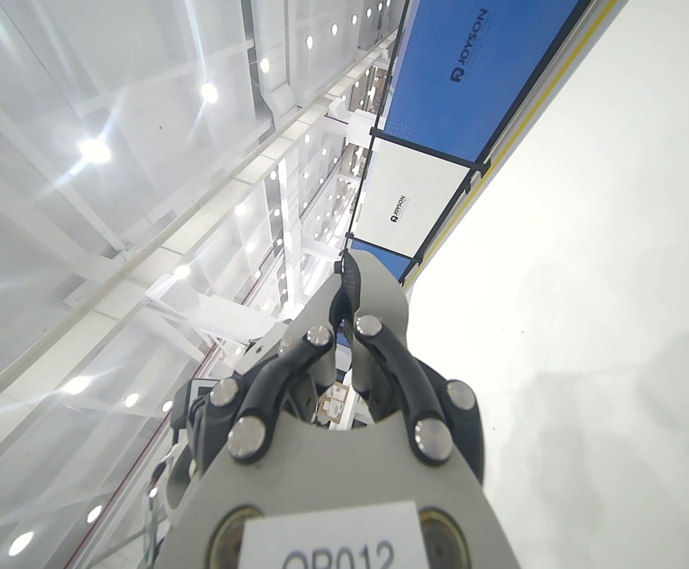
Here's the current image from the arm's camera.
How far into the scene is the spot at pixel (125, 243), counting from the camera, in cm? Answer: 570 centimeters.
How far away from the viewer does the spot at pixel (528, 154) sit, in cm? Answer: 33 centimeters.
I'd like the distance from the camera to the spot at pixel (248, 191). I need it in cm. Answer: 722 centimeters.
Tell me the distance from the viewpoint to the spot at pixel (304, 284). I need it in cm. Answer: 970 centimeters.
